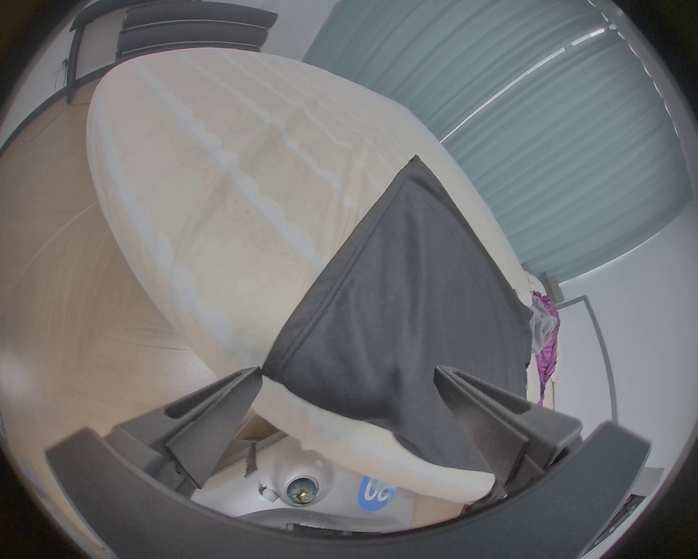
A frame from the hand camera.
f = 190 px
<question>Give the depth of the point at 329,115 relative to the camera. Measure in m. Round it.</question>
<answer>0.24 meters</answer>
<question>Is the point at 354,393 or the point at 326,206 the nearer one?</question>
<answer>the point at 354,393</answer>
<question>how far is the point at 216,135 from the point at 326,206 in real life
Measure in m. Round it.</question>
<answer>0.12 meters</answer>
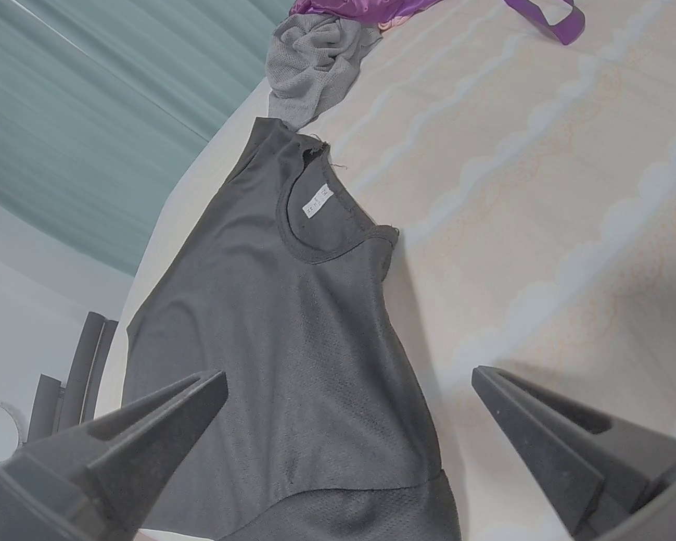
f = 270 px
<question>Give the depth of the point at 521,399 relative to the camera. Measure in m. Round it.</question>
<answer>0.07 meters</answer>
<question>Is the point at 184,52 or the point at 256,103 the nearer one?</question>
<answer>the point at 256,103</answer>
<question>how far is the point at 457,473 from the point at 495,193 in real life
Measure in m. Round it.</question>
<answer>0.13 meters</answer>
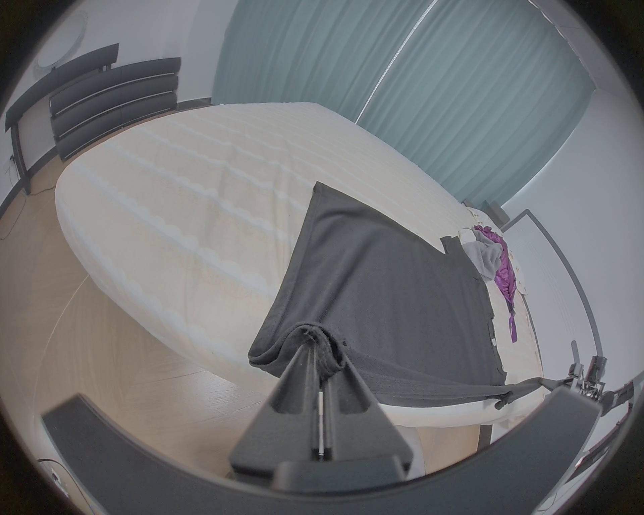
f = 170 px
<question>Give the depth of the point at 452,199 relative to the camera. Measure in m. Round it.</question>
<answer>1.11 meters</answer>
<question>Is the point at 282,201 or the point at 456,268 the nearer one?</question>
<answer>the point at 282,201</answer>
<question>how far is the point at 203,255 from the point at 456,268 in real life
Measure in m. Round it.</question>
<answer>0.55 meters</answer>
